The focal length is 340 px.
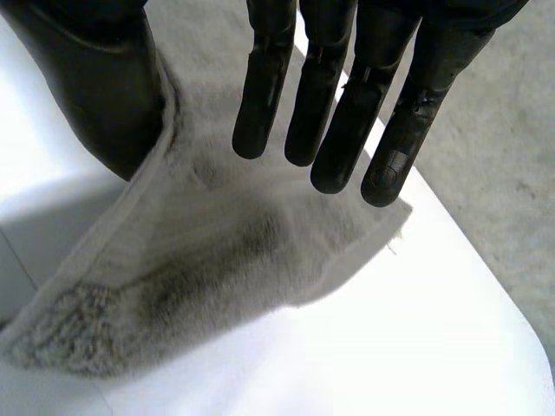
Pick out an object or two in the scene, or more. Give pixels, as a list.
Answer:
- towel (217,260)

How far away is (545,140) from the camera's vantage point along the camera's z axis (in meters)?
0.47

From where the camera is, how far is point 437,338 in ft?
1.09

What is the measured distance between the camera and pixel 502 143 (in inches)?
19.41

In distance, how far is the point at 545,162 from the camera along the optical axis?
47.2 cm

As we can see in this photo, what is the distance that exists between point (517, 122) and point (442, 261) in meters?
0.23

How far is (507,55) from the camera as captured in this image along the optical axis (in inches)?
18.14

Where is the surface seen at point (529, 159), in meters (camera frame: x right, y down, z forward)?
(0.363, -0.066, 0.481)

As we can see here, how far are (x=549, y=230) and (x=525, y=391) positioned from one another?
22.9 centimetres

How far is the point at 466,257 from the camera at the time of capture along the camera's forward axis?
20.08 inches

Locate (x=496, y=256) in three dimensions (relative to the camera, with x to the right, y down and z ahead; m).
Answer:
(0.354, 0.081, 0.540)

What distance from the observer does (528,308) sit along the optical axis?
53.7 cm

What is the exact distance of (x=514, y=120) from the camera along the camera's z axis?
0.48 m

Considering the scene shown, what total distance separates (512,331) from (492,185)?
213mm

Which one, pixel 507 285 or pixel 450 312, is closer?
pixel 450 312

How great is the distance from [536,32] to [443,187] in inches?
9.25

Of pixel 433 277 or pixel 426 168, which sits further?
pixel 426 168
